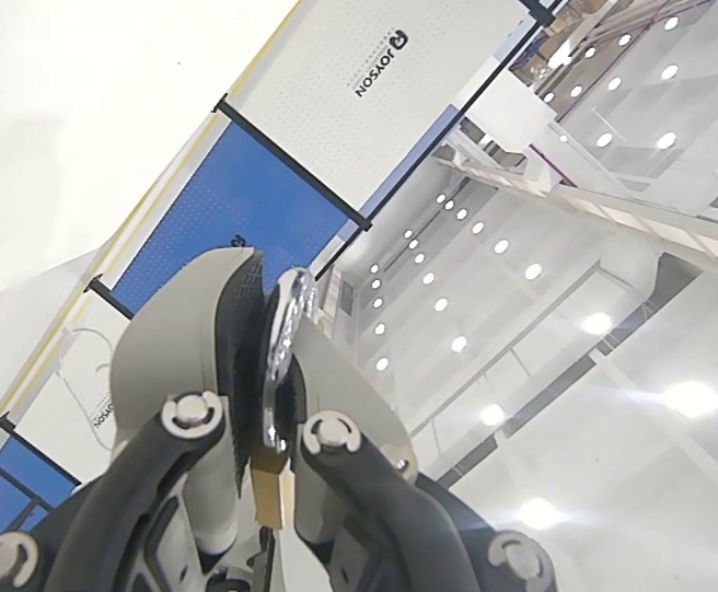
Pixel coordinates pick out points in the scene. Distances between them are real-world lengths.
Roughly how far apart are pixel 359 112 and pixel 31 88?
111.09 inches

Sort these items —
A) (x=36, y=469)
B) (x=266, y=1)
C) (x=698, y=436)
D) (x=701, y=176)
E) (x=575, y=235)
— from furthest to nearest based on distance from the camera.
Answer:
1. (x=575, y=235)
2. (x=701, y=176)
3. (x=698, y=436)
4. (x=36, y=469)
5. (x=266, y=1)

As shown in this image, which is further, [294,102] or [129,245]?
[129,245]

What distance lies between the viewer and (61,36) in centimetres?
23.9

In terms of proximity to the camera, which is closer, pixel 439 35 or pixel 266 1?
pixel 266 1

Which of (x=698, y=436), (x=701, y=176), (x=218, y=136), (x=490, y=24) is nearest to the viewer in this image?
(x=490, y=24)

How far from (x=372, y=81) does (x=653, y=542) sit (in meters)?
6.816

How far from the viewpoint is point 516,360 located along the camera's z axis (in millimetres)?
9855

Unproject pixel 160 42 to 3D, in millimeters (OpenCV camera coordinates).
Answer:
(-133, -172, 337)

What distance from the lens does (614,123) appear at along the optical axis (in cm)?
1078.3

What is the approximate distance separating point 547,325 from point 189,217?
798.7cm

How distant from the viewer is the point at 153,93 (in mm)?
396

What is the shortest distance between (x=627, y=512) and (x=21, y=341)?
24.755 ft

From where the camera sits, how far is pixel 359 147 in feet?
9.782

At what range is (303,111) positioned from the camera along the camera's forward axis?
2939 mm

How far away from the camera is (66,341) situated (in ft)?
12.372

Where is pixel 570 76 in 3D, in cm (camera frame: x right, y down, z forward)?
(450.0, -470.7, 1195.6)

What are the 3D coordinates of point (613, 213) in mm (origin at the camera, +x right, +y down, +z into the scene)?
(4193, -1359, 9387)

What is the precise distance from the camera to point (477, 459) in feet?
30.974

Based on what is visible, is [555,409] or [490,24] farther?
[555,409]

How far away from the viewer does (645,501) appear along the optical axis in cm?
723.1

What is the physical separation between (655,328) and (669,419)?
1.495 meters

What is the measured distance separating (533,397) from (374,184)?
721.7 cm
